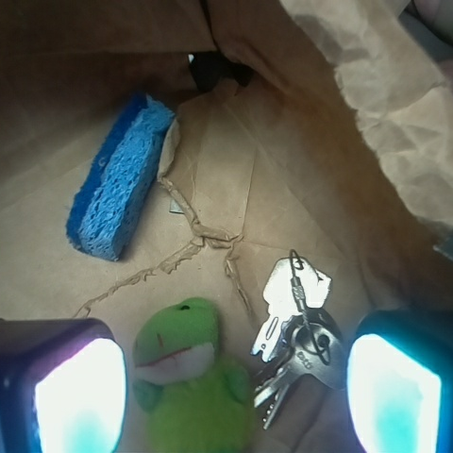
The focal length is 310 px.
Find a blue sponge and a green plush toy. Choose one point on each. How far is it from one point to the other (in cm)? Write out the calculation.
Blue sponge: pixel (118, 179), depth ≈ 12.7 cm
Green plush toy: pixel (190, 377), depth ≈ 11.4 cm
Difference across the image ≈ 8.2 cm
Depth difference = 12.7 - 11.4 = 1.3 cm
Total distance = sqrt(difference across the image^2 + depth difference^2) = sqrt(8.2^2 + 1.3^2) = 8.3 cm
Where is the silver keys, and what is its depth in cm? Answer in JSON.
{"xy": [296, 329], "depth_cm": 14.8}
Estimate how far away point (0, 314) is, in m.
0.13
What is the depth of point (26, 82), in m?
0.13
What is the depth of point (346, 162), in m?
0.15
